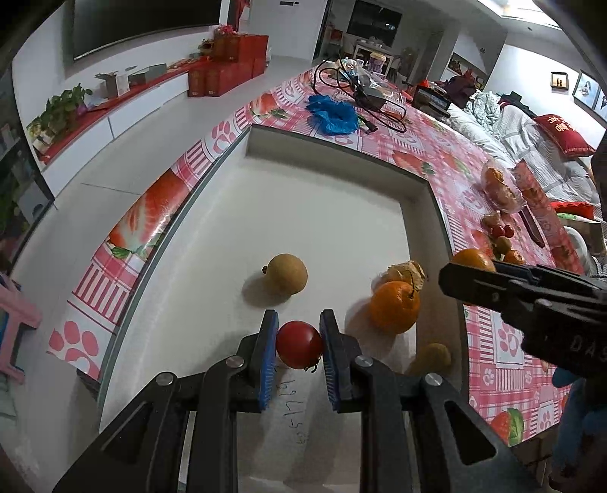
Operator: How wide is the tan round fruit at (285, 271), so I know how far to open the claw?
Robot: 26 mm
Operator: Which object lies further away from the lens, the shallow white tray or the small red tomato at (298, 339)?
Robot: the shallow white tray
